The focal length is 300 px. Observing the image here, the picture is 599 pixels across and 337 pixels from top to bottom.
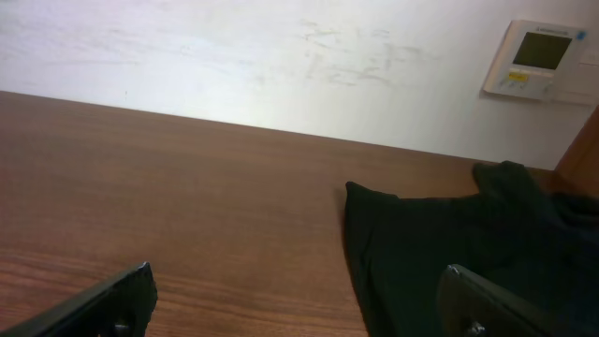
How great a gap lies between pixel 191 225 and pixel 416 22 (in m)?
0.505

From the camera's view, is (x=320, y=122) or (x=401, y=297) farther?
(x=320, y=122)

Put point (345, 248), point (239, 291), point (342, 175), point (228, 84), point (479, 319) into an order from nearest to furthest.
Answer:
point (479, 319) < point (239, 291) < point (345, 248) < point (342, 175) < point (228, 84)

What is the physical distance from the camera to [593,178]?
0.607 m

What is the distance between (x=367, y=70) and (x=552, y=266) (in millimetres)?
413

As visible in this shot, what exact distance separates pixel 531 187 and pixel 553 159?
23.8 centimetres

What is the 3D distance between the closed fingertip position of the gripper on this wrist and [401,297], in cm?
24.9

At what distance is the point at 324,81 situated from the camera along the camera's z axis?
0.591 m

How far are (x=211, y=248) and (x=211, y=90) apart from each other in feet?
1.226

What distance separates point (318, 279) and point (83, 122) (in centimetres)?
51.1

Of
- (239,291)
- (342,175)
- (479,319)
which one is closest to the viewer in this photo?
(479,319)

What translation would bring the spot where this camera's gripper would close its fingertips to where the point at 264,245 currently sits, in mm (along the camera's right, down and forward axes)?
(-36, 53, 247)

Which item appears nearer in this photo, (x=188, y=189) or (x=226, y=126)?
(x=188, y=189)

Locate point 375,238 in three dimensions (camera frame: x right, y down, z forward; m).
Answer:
(0.097, 0.087, 0.372)

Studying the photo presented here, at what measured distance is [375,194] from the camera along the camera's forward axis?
0.451 m

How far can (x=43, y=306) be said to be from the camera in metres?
0.248

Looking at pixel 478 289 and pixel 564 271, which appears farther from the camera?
pixel 564 271

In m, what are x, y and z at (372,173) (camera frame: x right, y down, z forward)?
(0.133, 0.011, 0.529)

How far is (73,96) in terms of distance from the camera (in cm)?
61.4

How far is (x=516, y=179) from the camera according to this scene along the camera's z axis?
532mm

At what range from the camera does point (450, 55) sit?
56.6 centimetres

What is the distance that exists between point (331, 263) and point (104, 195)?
294 mm

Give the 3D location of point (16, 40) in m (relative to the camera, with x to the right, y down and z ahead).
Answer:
(-0.524, -0.237, 0.564)

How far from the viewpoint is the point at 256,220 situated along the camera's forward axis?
379 mm

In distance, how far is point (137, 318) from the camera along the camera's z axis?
85mm

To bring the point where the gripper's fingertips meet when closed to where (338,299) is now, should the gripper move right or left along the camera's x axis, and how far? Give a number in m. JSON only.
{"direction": "right", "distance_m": 0.040}

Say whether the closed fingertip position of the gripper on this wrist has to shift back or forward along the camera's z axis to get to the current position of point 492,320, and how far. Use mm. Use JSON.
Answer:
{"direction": "back", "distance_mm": 24}
